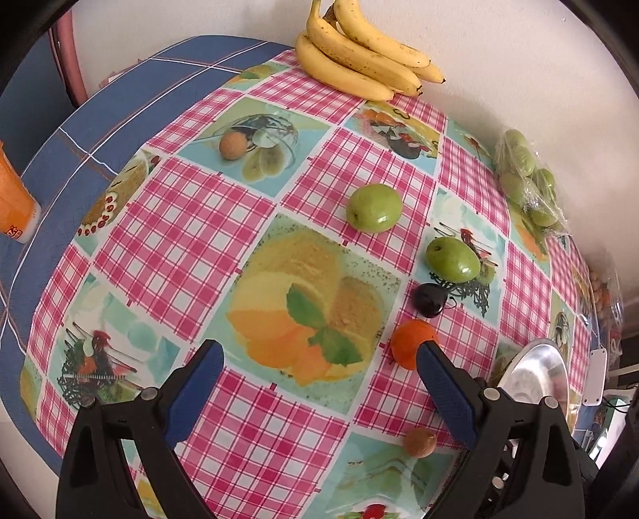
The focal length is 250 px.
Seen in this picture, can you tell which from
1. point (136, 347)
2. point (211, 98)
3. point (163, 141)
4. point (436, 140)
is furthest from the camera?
point (436, 140)

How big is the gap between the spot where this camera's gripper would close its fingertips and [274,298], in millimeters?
51

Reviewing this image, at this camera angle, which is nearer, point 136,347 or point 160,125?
point 136,347

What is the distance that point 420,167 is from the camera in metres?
0.24

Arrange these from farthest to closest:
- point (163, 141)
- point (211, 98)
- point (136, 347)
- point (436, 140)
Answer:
point (436, 140) > point (211, 98) > point (163, 141) > point (136, 347)

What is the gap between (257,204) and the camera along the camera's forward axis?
0.19 metres

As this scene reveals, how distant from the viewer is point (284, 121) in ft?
0.72

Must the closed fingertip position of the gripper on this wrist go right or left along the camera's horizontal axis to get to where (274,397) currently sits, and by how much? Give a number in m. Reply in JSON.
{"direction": "left", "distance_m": 0.029}

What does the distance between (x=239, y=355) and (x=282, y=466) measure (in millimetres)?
87

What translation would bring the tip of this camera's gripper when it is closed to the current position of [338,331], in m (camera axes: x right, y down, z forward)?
(0.015, 0.005, 0.039)

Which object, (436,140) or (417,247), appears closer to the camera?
(417,247)

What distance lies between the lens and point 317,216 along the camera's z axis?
0.19 metres

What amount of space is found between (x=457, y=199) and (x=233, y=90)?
0.983 feet

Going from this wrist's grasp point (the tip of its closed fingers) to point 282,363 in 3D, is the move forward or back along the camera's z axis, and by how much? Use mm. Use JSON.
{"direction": "forward", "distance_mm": 25}

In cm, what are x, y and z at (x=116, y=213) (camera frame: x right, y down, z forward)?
(-18.2, -5.5, 15.9)

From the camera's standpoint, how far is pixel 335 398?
0.15m

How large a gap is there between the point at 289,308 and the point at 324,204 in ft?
0.30

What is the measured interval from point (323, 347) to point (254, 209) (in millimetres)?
116

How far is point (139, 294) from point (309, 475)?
181mm

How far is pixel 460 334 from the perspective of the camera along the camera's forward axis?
0.618 ft

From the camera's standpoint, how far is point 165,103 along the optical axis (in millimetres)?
209

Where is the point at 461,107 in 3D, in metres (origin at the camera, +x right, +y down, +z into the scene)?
(0.238, -0.278, 0.287)

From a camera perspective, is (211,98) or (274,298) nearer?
(274,298)

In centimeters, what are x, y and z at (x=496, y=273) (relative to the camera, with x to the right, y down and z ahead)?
(19.6, -0.1, 21.9)

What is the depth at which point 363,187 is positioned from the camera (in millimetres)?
175

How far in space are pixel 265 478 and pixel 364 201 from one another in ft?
0.70

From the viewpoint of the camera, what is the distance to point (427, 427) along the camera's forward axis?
0.518 feet
